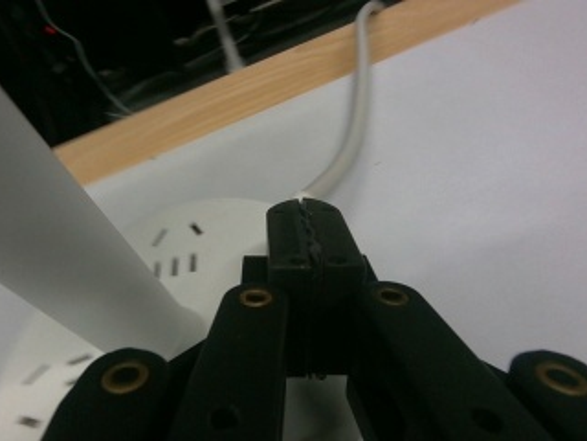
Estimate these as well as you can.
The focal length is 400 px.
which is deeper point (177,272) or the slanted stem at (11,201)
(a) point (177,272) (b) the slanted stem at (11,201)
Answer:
(a)
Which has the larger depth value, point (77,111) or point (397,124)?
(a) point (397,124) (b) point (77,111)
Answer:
(b)
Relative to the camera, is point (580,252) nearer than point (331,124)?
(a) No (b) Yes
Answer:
(b)
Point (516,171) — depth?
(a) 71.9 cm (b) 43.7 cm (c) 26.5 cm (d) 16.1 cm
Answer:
(d)
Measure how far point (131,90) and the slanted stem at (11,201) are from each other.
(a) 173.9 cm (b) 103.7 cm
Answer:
(a)
